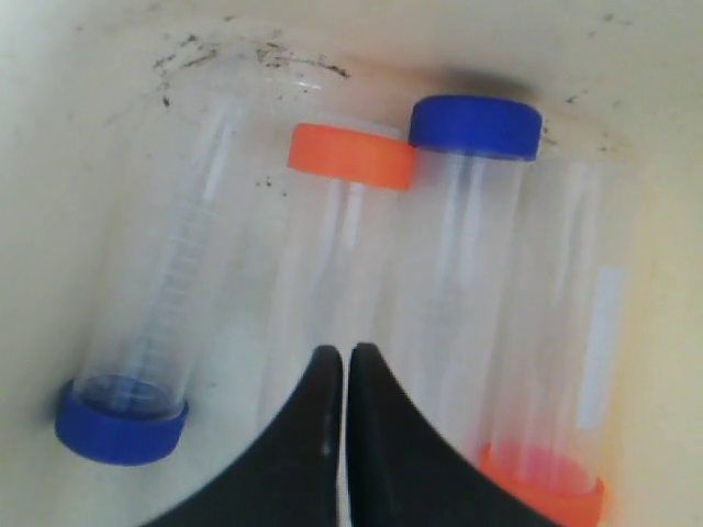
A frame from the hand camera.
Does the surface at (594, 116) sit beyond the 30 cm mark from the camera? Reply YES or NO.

NO

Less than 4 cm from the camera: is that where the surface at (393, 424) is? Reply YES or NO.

NO

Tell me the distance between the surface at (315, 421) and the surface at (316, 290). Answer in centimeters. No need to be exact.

9 cm

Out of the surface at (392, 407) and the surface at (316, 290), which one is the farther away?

The surface at (316, 290), by depth.

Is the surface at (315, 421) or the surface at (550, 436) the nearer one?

Going with the surface at (315, 421).

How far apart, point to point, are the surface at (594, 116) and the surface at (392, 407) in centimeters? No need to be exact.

It's about 10 cm.

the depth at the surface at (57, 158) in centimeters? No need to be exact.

Looks like 13 cm.

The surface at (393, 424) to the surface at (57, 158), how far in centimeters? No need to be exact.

Straight line: 10 cm.

